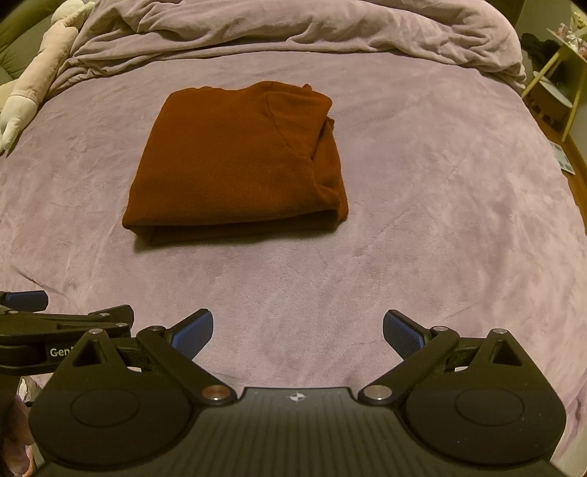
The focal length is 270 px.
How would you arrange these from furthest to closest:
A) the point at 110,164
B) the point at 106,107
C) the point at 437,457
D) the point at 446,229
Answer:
the point at 106,107 > the point at 110,164 > the point at 446,229 > the point at 437,457

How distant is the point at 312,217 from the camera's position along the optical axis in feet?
0.88

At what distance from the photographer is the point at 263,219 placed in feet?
0.84

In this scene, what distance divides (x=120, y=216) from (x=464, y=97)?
0.62 meters

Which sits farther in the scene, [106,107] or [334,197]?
[106,107]

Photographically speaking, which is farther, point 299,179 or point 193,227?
point 193,227

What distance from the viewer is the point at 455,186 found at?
307 mm

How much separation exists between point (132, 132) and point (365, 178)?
39.1 cm

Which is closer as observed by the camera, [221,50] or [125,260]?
[125,260]

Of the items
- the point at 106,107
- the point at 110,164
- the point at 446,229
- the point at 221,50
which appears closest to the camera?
the point at 446,229

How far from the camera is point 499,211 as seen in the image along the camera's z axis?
287mm

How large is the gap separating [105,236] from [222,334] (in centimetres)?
20.7

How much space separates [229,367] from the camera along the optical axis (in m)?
0.22

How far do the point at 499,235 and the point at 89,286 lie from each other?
0.51 meters

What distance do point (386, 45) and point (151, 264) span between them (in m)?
0.63

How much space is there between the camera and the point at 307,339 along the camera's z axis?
0.23m

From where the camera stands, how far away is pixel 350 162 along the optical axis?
32.5 centimetres

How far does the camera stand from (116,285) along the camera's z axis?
25.8 cm

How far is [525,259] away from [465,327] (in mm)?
134

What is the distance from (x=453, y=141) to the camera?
0.35 m

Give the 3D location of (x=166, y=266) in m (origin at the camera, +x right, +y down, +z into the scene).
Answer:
(-0.139, 0.019, 0.266)

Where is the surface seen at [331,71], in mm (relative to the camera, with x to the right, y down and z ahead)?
(63, -331, 436)

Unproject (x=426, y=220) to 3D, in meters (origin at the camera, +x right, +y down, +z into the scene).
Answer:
(0.145, -0.031, 0.284)
